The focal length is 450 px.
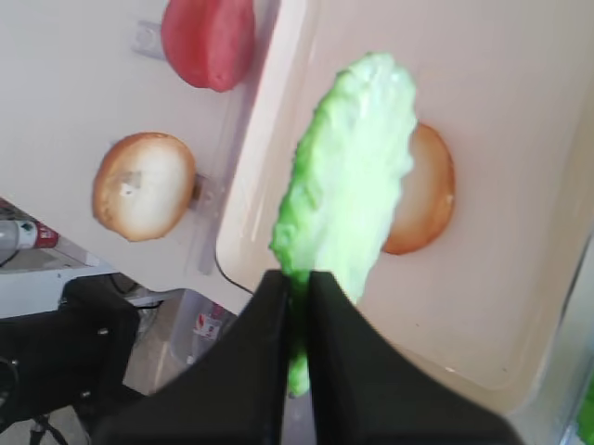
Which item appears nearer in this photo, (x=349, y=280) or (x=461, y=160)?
(x=349, y=280)

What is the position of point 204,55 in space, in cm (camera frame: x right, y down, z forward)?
(-6.9, -11.2, 33.3)

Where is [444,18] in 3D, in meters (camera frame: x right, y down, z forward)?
(0.103, -0.136, 0.326)

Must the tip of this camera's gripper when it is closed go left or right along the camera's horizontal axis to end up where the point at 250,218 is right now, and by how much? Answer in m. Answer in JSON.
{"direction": "left", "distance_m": 0.043}

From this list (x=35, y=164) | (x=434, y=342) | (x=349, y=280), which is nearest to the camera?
(x=349, y=280)

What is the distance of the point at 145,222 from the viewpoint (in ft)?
1.262

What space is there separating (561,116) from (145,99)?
14.72 inches

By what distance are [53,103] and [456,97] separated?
0.460 meters

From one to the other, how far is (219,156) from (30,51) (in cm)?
32.7

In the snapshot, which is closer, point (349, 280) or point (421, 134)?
point (349, 280)

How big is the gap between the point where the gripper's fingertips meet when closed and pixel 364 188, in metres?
0.041

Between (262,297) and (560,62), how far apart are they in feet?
0.919

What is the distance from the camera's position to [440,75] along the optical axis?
32.6 centimetres

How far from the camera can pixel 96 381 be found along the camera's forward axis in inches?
18.82

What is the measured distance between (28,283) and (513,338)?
973 mm

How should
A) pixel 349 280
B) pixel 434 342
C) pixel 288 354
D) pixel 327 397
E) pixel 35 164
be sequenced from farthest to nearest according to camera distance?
pixel 35 164
pixel 434 342
pixel 349 280
pixel 288 354
pixel 327 397

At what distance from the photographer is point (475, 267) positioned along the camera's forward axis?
0.311 m

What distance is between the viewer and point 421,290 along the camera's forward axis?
328 mm

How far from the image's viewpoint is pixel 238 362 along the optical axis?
75mm

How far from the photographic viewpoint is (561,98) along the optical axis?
0.949ft

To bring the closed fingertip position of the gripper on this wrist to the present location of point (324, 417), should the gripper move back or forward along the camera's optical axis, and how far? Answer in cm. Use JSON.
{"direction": "back", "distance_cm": 4.3}

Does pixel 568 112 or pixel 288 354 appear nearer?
pixel 288 354

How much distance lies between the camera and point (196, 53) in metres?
0.333

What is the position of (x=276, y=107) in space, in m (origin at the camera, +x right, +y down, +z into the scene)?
(-0.020, -0.087, 0.389)

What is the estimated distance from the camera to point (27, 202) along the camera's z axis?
0.563 metres

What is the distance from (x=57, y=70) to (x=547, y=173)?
52.5 centimetres

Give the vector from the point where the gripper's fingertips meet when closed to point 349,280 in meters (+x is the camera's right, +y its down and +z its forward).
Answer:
(0.016, -0.002, 0.019)
